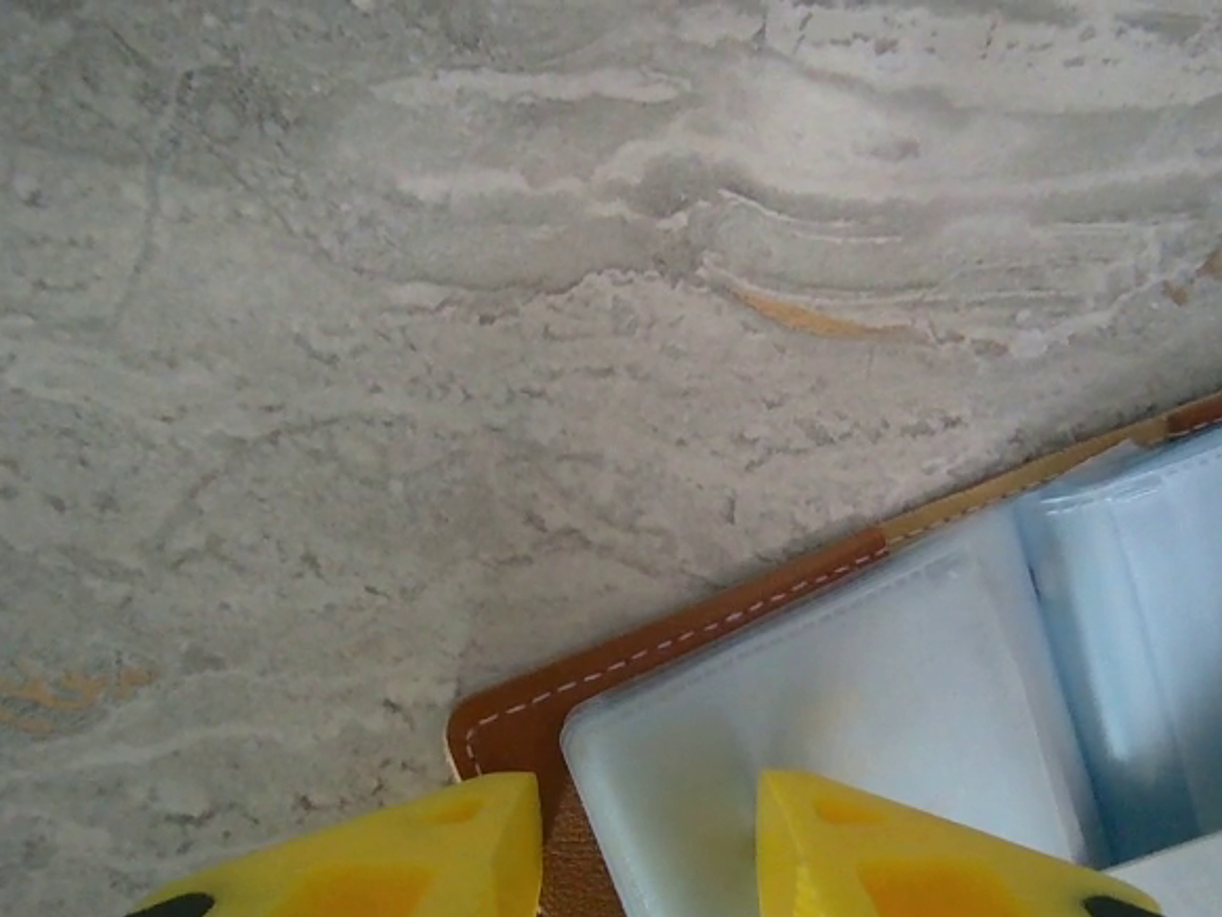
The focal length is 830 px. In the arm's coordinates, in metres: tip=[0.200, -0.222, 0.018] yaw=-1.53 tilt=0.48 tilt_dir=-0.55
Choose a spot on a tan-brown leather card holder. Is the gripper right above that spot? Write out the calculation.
Tan-brown leather card holder: at (503, 726)
Where the gripper would land: (644, 816)
Error right in the picture ~ -0.016 m
Error up in the picture ~ 0.010 m
Picture right, in the arm's axes = (cos(yaw), sin(yaw)) = (cos(-1.53), sin(-1.53)) = (0.041, -0.999)
Picture up, in the arm's axes = (-sin(yaw), cos(yaw)) = (0.999, 0.041)
Move = error right * picture right + error up * picture up = -0.016 * (0.041, -0.999) + 0.010 * (0.999, 0.041) = (0.009, 0.016) m
Goal = tip + move = (0.200, -0.222) + (0.009, 0.016) = (0.209, -0.206) m
Distance to move = sqrt(0.009**2 + 0.016**2) = 0.018 m
Lined up (within 0.02 m)? 0.018 < 0.02, so yes
